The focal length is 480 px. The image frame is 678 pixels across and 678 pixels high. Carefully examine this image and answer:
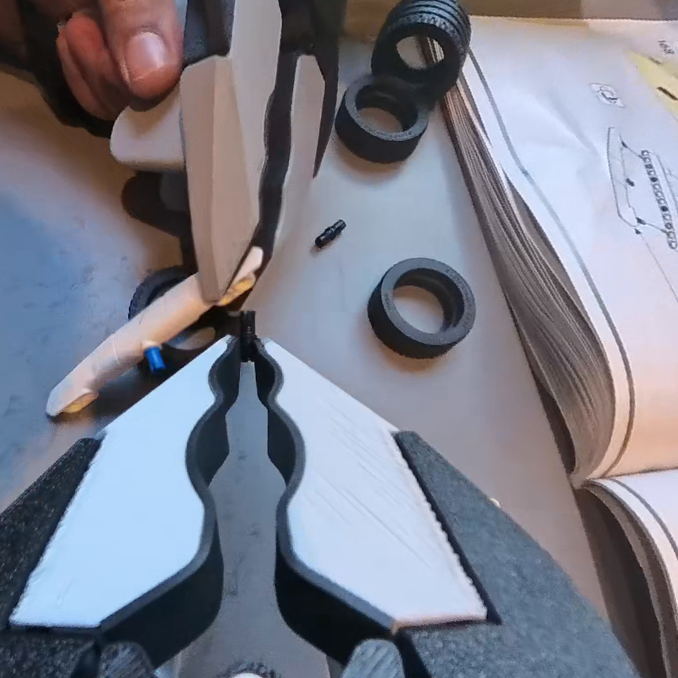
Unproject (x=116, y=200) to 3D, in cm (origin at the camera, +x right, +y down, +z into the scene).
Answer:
(-10.0, -6.2, 21.0)

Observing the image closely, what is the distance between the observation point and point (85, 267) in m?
0.192

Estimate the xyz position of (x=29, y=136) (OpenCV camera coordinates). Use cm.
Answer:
(-14.2, -9.2, 21.1)

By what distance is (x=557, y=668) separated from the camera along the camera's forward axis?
2.38 inches

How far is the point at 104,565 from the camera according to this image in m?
0.062

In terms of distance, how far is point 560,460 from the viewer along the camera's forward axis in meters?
0.217

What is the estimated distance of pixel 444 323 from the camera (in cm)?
22.9

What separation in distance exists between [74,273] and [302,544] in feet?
0.554

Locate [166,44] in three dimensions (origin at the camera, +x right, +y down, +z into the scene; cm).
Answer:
(-5.5, -9.1, 15.4)

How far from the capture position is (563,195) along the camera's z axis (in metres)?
0.239

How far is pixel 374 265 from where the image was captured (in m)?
0.233

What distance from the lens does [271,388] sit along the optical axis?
0.397 feet

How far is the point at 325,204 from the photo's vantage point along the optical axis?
24.0cm
